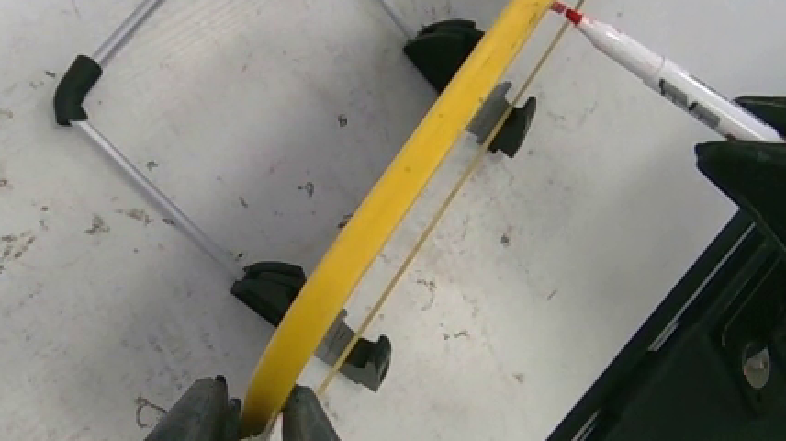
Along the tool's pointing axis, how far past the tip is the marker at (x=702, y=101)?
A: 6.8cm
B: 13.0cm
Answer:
B
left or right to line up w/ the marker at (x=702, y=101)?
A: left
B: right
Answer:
B
